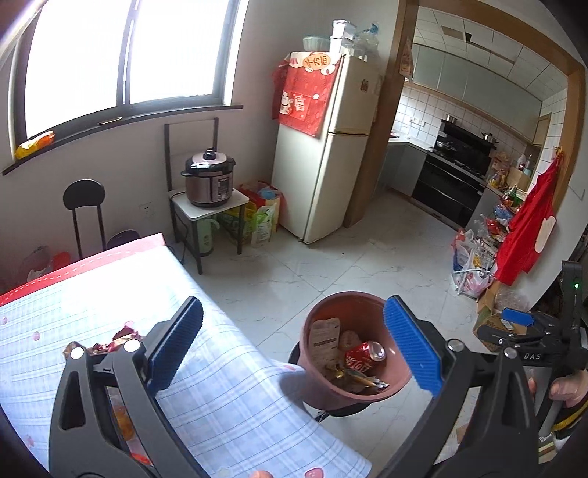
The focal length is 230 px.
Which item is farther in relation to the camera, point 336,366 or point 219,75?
point 219,75

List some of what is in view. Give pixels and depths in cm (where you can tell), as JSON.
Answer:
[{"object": "bin", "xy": [345, 296], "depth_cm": 49.6}, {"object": "fridge", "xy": [330, 146], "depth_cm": 128.6}, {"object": "black chair", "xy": [84, 193]}, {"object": "small stand", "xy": [207, 212], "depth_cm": 114.3}]

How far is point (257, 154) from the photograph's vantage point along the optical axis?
5.533ft

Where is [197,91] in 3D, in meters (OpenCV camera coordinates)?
(-0.657, -0.979, 1.200)

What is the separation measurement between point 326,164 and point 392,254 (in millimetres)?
1039

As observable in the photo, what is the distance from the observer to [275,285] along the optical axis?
1395mm

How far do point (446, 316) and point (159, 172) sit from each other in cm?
222.7

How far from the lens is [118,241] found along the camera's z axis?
1056mm

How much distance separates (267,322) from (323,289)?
43.9 centimetres

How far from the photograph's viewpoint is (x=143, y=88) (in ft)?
2.950

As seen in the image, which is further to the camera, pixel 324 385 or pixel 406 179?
pixel 406 179

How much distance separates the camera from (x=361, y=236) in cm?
198.7

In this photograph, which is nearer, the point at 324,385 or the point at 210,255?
the point at 324,385

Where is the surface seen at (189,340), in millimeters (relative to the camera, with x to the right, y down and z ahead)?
(-49, 49, 90)

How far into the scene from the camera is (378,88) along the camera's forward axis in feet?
4.155

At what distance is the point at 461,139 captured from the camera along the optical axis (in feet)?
7.626

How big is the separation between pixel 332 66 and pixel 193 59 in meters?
0.889

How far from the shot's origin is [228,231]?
159.4cm
